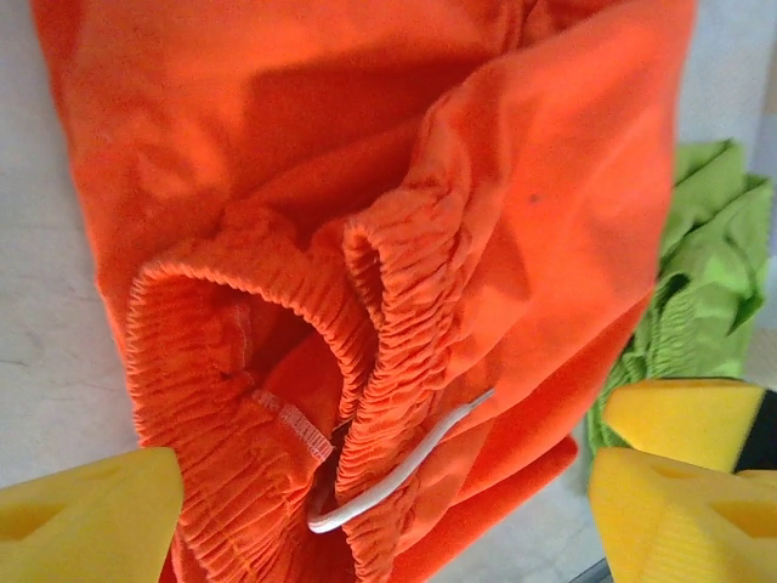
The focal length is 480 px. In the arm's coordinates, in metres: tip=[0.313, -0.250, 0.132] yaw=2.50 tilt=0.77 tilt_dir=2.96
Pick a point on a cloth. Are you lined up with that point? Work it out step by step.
Cloth: at (368, 215)
Going straight down, the gripper lands at: (216, 376)
Gap right in the picture ≈ 0.024 m
Gap up in the picture ≈ 0.051 m
Picture right, in the arm's axes = (cos(yaw), sin(yaw)) = (cos(2.50), sin(2.50)) = (-0.801, 0.598)
Picture up, in the arm's axes = (-sin(yaw), cos(yaw)) = (-0.598, -0.801)
Move = gap right × picture right + gap up × picture up = 0.024 × (-0.801, 0.598) + 0.051 × (-0.598, -0.801) = (-0.050, -0.026) m
New position = tip + move = (0.313, -0.250) + (-0.050, -0.026) = (0.263, -0.276) m
Length of the move = √((-0.050)² + (-0.026)²) = 0.056 m
Lined up (within 0.02 m)? 0.056 ≥ 0.02, so no
